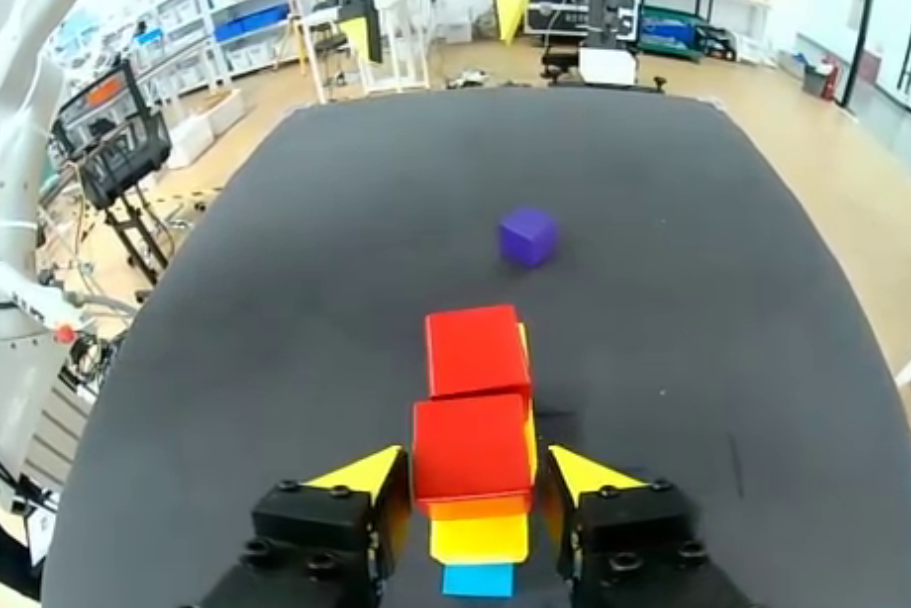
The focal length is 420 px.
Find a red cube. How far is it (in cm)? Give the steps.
Position in the image: (474, 343)
Edges: (429, 359), (526, 353)
Size in pixels = √((526 - 429)² + (359 - 353)²) = 97 px
True size ≈ 2.9 cm
Depth = focal length · true size / size in pixels = 420 · 2.9 / 97 = 12.6 cm
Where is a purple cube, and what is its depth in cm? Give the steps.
Position in the image: (527, 230)
Edges: (528, 208), (528, 266)
Size in pixels = 266 - 208 = 58 px
True size ≈ 4.4 cm
Depth = focal length · true size / size in pixels = 420 · 4.4 / 58 = 31.9 cm
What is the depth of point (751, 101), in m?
2.44
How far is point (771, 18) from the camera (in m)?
2.90
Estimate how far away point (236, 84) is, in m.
3.38
